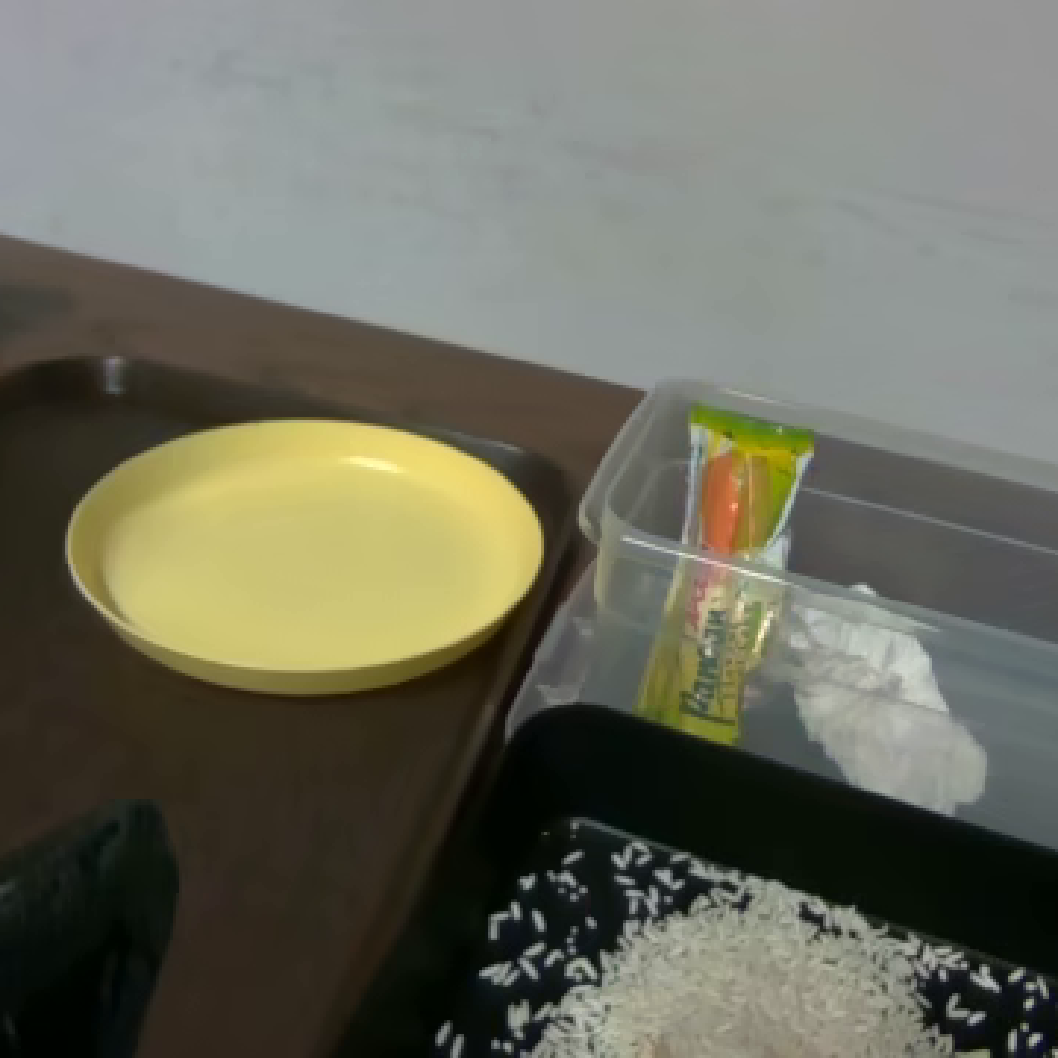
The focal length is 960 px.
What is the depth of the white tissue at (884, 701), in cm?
32.7
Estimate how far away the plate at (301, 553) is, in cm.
36.8
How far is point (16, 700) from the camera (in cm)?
31.3
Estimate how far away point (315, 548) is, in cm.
40.8
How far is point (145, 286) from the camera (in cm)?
63.7
